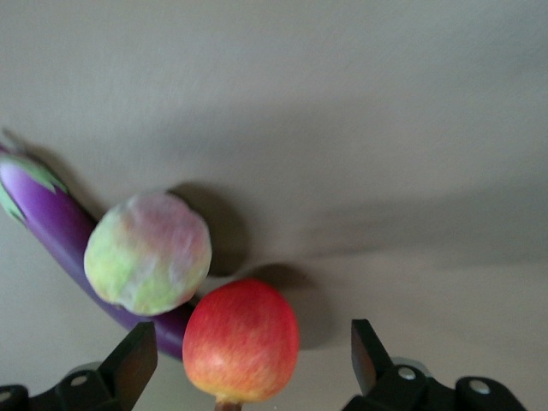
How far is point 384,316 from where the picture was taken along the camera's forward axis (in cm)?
24.0

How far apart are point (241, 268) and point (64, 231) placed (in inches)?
5.07

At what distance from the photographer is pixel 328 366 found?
264mm

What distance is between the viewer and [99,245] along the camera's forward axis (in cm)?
18.5

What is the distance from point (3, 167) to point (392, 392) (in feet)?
0.884

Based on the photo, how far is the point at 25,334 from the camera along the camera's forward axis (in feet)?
1.060

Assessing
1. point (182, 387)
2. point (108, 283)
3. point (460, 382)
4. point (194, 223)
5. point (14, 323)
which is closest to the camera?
point (460, 382)

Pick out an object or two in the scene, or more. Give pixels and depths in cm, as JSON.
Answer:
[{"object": "yellowish-pink fruit", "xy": [148, 253], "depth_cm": 18.2}, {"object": "purple eggplant", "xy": [51, 218], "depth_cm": 23.1}]

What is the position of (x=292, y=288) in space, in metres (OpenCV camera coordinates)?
(0.012, 0.061, 0.246)

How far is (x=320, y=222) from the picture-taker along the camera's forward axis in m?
0.226

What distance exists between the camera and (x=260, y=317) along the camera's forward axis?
19.5 cm

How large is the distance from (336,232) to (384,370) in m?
0.121

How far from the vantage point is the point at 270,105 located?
0.204 metres

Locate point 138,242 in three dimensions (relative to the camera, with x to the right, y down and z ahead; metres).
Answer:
(-0.076, 0.020, 0.182)

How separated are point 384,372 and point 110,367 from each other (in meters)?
0.093

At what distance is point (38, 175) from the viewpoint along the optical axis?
9.16 inches

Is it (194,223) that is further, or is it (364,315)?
(364,315)

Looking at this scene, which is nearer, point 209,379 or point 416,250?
point 209,379
